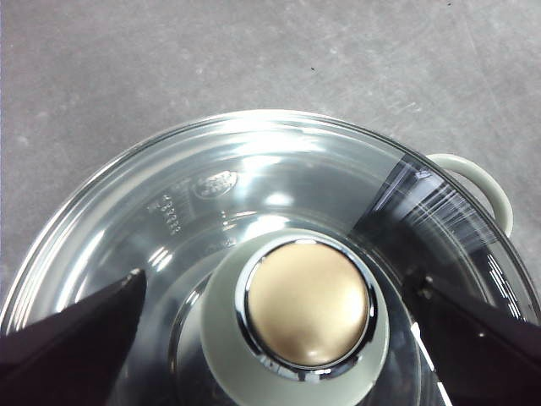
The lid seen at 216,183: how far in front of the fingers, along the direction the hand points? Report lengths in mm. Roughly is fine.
96
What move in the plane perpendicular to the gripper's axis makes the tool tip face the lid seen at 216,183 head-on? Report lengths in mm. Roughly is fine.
left 34, up 5
